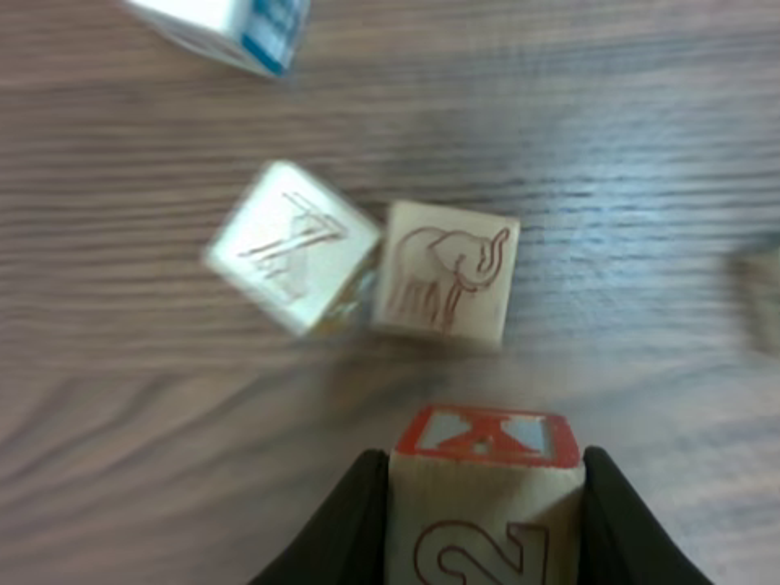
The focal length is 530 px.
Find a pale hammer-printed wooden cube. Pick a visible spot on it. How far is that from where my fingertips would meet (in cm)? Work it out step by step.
Where the fingertips would meet: pixel (462, 481), depth ≈ 9.5 cm
Pale hammer-printed wooden cube: pixel (486, 463), depth ≈ 7.7 cm
Forward = object depth − fingertip depth = 7.7 − 9.5 = -1.8 cm
Right of the fingertips ≈ 0.4 cm
Down from the fingertips ≈ -0.9 cm
Total distance = √(forward² + right² + down²) = √((-1.8)² + 0.4² + (-0.9)²) = 2.1 cm
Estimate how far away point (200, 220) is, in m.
0.160
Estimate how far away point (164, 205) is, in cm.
16.0
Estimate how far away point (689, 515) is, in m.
0.153
